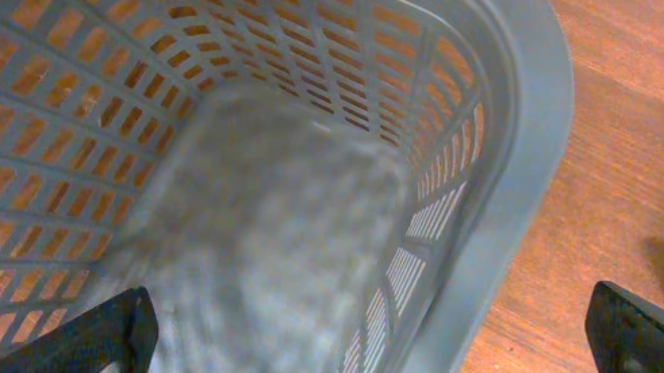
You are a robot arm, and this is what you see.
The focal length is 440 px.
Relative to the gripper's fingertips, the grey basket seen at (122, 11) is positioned 17.8 cm to the left, 2.7 cm up and 24.9 cm forward.
